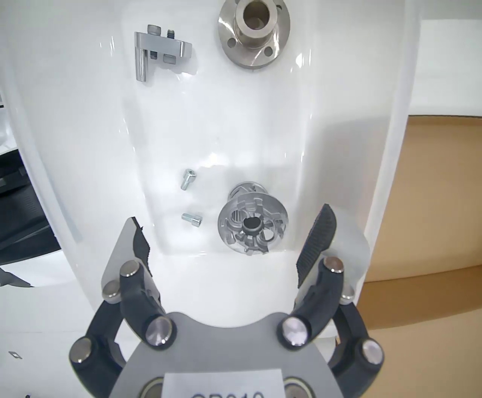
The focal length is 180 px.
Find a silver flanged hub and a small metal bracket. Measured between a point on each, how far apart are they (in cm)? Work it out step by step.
Silver flanged hub: pixel (253, 29), depth ≈ 12.3 cm
Small metal bracket: pixel (173, 49), depth ≈ 13.8 cm
Gap across the image ≈ 6.3 cm
Depth gap = 13.8 - 12.3 = 1.5 cm
Distance = sqrt(gap across the image^2 + depth gap^2) = sqrt(6.3^2 + 1.5^2) = 6.5 cm
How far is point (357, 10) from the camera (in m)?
0.139
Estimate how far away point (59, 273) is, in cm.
51.9
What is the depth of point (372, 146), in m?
0.181
